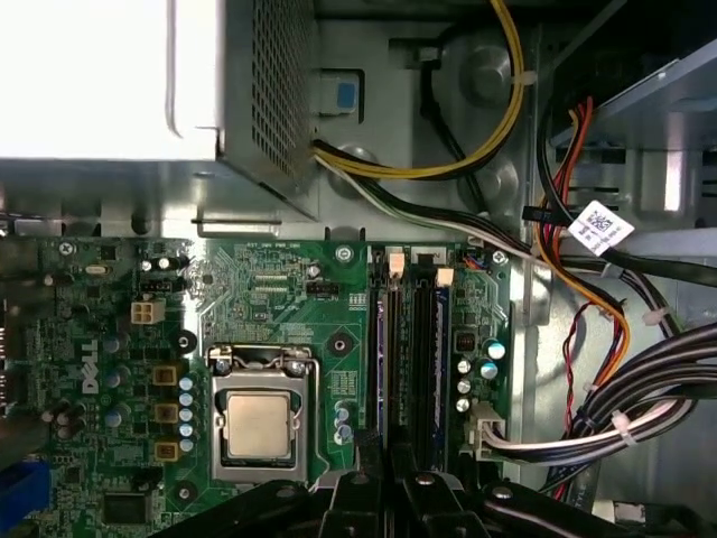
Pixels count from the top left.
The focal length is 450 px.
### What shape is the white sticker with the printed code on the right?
Roughly rectangular, tilted

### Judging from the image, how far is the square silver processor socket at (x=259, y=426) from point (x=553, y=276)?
15.9 centimeters

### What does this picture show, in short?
It shows the inside of an open desktop computer, with a green motherboard and bundled cables, seen from above a dark gripper.

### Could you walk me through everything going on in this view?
The camera looks down into an open desktop computer case with a green Dell motherboard, a silver processor in its socket and memory slots beside it. A metal box with a perforated side sits at the upper left, and bundles of black, yellow, red and white cables run along the right. Dark gripper parts reach in from the bottom edge.

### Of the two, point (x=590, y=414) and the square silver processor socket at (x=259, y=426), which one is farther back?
the square silver processor socket at (x=259, y=426)

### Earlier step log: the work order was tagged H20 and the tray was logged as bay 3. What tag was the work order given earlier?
H20

